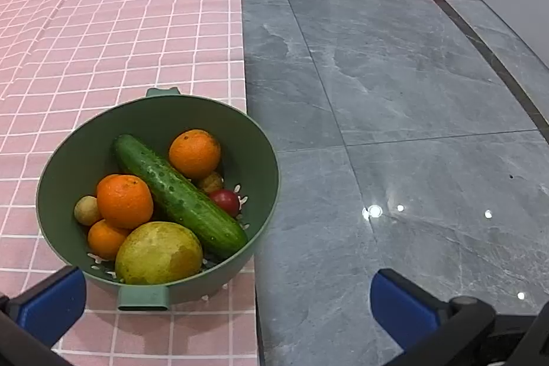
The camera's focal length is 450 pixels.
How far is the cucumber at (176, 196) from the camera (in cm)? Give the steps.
Real span ~ 4.0 cm
Opposite edges: (161, 214), (190, 180)
Span in the image = sqrt((190 - 161)**2 + (214 - 180)**2) = 45 px
Depth = focal length * real span / span in the image = 450 * 4.0 / 45 = 40.0 cm
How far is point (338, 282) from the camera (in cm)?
85.0
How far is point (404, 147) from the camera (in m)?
1.089
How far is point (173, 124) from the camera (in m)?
0.443
